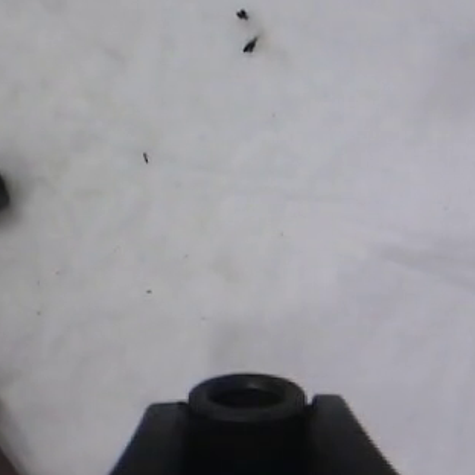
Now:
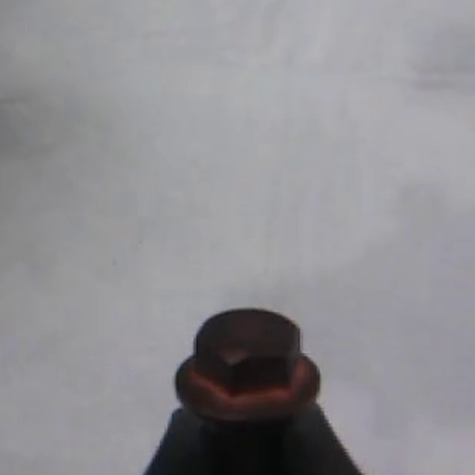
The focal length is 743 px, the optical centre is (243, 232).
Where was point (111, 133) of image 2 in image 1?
[314, 329]
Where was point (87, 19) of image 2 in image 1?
[315, 184]
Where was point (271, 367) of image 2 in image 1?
on the gripper
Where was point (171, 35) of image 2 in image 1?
[409, 227]
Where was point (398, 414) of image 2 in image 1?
out of view
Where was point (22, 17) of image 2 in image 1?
[239, 164]
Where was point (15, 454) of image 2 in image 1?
out of view
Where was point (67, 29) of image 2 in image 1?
[289, 191]
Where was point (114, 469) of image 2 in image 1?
out of view
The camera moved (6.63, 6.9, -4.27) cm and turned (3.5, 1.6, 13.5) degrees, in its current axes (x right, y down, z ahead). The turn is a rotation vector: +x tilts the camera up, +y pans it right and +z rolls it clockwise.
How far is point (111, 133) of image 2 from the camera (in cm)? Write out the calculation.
Same point in image 1: (314, 329)
Lens distortion: small
With the camera's turn undone = (314, 329) rotated by (-3.5, -1.6, -13.5) degrees = (320, 358)
Parallax in y = 358 − 133 = 225 px
Pixels from centre = 358 − 232 = 126 px
Depth = (focal length × move down − pixels from centre × move ahead) ÷ parallax = (743 × 6.9 − 126 × (-4.27)) ÷ 225 = (5126.7 − (-538.02)) ÷ 225 = 5664.72 ÷ 225 = 25.2 cm
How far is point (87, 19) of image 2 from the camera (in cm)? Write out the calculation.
Same point in image 1: (315, 184)
Lens distortion: small
With the camera's turn undone = (315, 184) rotated by (-3.5, -1.6, -13.5) degrees = (286, 216)
Parallax in x = 286 − 87 = 199 px
Pixels from centre = 286 − 243 = 43 px
Depth = (focal length × move right − pixels from centre × move ahead) ÷ parallax = (743 × 6.63 − 43 × (-4.27)) ÷ 199 = (4926.09 − (-183.61)) ÷ 199 = 5109.7 ÷ 199 = 25.7 cm
